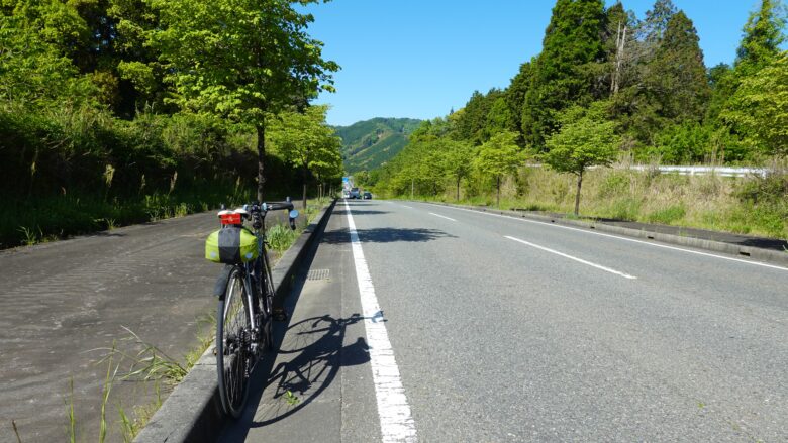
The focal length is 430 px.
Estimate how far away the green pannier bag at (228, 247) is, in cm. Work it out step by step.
Edge pixels: (204, 244), (258, 244)
Real span ≈ 30.4 cm
Span in pixels = 258 - 204 = 54 px
Distance = focal length * real span / span in pixels = 430 * 30.4 / 54 = 242.1 cm
